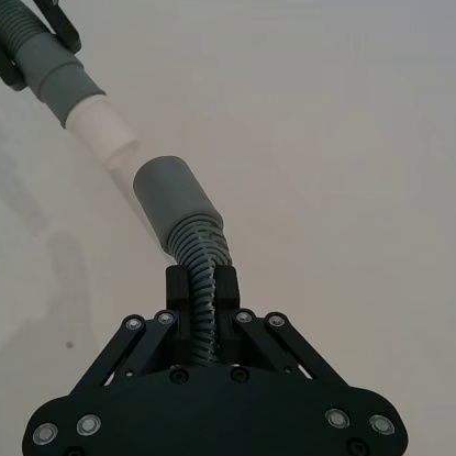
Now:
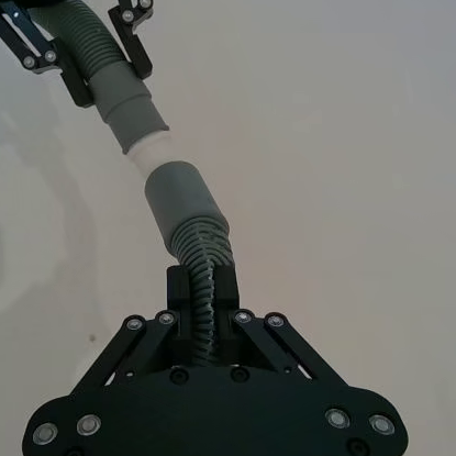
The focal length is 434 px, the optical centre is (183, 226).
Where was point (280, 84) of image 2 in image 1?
[220, 71]
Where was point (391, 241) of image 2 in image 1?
[351, 205]
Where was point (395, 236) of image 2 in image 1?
[354, 200]
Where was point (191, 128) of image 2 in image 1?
[139, 124]
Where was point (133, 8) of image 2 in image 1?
out of view
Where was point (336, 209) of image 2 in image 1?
[294, 182]
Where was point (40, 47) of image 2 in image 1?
out of view
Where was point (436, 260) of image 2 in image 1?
[397, 217]
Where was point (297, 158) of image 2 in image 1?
[248, 140]
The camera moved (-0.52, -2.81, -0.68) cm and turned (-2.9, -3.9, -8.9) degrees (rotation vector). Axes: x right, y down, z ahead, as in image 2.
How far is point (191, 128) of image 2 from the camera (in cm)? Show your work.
Same point in image 1: (139, 124)
Lens distortion: small
Corrected for the turn = (139, 124) rotated by (2.9, 3.9, 8.9) degrees = (186, 98)
Parallax in y = 98 - 128 = -30 px
Pixels from centre = 98 - 226 = -128 px
Depth = (focal length * move down - pixels from centre * move ahead) / parallax = (434 * (-2.81) - (-128) * (-0.68)) / (-30) = (-1219.54 - 87.04) / (-30) = -1306.58 / (-30) = 43.6 cm
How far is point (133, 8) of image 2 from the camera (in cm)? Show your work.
Same point in image 1: out of view, so can't triangulate
Depth by eye ~ 19.5 cm
